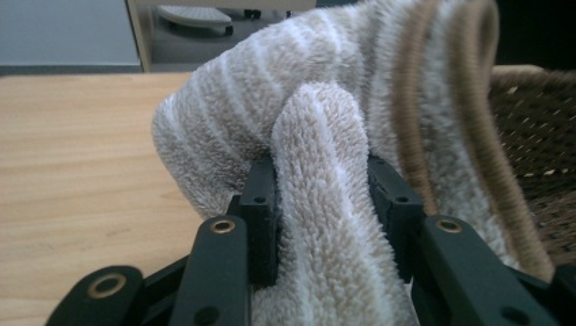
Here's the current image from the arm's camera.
Pixel column 83, row 254 lies at roughly 0.182 metres from the camera.
Seen from the camera, pixel column 390, row 234 lies at a depth of 0.077 metres.
Pixel column 83, row 254 lies at a distance from pixel column 165, row 27 of about 1.815 metres.
Pixel column 69, row 88 sits 0.293 metres from the camera.
With pixel column 252, row 93 set to zero depth, pixel column 86, row 116 sits at 0.171 metres.
The depth of pixel column 80, row 182 is 0.218 metres.
The distance between the lens and pixel column 165, row 27 is 1.687 metres.
